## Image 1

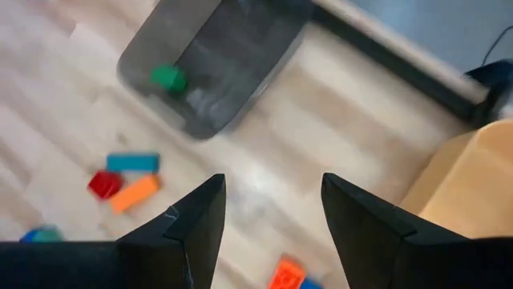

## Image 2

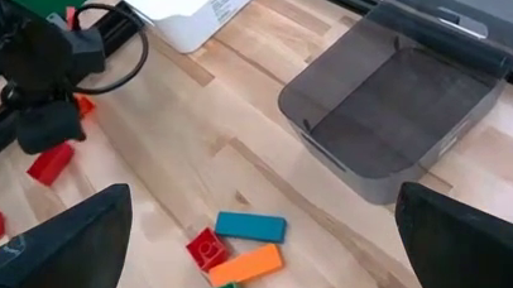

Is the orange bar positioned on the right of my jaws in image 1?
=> No.
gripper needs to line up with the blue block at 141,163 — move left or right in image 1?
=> left
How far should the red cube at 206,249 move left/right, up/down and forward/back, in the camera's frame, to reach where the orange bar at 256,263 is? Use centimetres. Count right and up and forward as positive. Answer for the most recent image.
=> [5.1, -0.7, -2.5]
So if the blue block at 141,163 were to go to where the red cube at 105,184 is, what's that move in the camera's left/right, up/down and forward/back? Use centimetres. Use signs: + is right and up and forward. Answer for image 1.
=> [-4.9, -2.9, 0.1]
